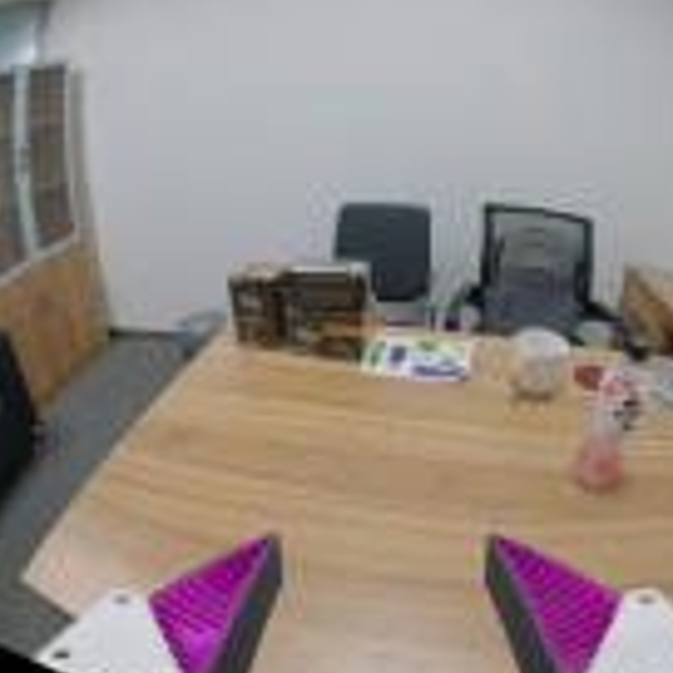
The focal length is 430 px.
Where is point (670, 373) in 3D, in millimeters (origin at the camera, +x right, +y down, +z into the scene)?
(680, 59, 692)

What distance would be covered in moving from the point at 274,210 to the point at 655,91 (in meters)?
1.897

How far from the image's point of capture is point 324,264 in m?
0.756

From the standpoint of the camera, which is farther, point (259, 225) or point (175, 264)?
point (175, 264)

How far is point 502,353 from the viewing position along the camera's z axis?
31.30 inches

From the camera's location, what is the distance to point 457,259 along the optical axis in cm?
191.6

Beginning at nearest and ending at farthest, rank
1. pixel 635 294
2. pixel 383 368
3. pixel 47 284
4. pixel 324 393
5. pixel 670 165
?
pixel 324 393, pixel 383 368, pixel 635 294, pixel 670 165, pixel 47 284

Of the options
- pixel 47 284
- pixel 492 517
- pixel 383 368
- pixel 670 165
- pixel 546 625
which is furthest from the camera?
pixel 47 284

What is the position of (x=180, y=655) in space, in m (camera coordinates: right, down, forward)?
(-0.040, 0.073, 0.076)

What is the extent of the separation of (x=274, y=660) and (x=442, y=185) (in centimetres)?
183.0

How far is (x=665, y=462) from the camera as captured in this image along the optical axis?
492mm

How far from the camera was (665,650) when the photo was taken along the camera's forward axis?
0.052 metres

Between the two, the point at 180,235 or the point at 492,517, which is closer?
the point at 492,517

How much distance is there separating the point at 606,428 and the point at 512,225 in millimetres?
1155

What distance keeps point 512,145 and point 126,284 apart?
2.213 m

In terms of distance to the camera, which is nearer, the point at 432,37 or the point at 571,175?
the point at 432,37

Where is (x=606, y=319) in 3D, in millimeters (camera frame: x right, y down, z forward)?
(926, -81, 1294)

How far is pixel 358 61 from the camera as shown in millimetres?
1604

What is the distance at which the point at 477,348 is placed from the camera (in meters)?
0.818

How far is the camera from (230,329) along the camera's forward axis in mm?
943

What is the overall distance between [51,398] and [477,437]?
2258 millimetres

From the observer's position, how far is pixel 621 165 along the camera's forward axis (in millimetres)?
1496

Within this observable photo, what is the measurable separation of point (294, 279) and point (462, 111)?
1.354m
